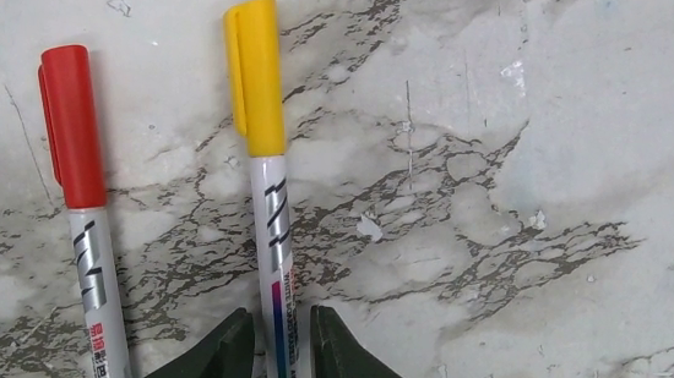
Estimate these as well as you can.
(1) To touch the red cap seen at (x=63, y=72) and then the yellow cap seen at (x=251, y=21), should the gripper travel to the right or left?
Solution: right
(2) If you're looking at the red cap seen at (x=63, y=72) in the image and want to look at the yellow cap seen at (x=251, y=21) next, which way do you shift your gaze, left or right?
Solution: right
